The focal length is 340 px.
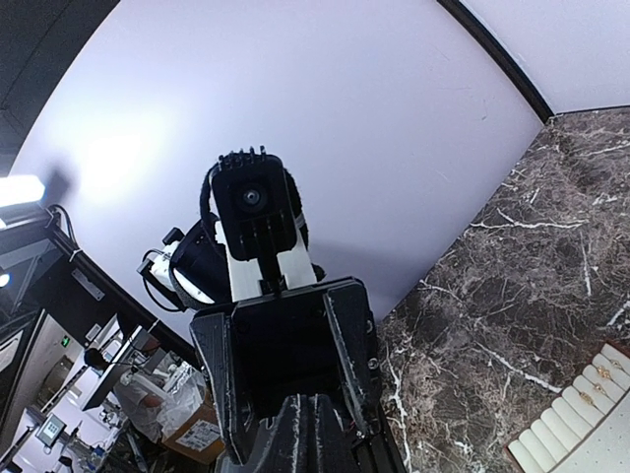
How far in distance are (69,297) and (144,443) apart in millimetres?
3219

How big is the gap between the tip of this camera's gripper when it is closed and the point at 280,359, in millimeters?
79

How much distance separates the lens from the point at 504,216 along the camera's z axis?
0.57 metres

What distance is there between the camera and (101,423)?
304.9 centimetres

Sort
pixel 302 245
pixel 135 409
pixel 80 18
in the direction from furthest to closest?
pixel 135 409, pixel 80 18, pixel 302 245

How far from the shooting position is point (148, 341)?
85.1cm

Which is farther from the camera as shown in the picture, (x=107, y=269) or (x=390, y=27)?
(x=107, y=269)

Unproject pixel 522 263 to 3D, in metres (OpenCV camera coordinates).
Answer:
(0.337, 0.041, 0.451)

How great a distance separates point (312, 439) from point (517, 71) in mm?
868

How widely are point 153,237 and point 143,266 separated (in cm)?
23.5

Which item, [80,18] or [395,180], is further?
[80,18]

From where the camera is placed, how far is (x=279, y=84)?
2.085 feet

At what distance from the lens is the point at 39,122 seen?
1.982 feet

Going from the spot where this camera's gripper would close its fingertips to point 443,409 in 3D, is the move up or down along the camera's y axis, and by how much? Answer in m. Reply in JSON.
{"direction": "down", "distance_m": 0.179}

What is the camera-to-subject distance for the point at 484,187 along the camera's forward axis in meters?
0.70

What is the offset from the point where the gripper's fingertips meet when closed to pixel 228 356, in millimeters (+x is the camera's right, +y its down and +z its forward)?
(-35, 1, 49)

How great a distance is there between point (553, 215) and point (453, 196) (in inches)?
10.70

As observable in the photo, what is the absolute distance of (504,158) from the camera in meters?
0.69

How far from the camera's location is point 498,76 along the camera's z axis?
2.145ft

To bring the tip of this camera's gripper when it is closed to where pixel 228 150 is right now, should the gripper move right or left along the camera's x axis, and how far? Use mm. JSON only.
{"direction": "left", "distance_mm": 155}

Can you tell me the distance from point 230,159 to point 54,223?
2.464ft

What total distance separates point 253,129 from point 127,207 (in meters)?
0.32

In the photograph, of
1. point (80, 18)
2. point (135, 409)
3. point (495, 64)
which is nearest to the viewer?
point (495, 64)

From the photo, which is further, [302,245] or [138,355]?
[138,355]

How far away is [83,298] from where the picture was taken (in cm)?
74.9

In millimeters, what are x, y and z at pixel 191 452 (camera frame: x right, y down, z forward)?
(-315, 593, 764)

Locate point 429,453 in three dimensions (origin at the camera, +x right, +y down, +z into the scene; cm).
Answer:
(15.7, 27.4, 34.8)
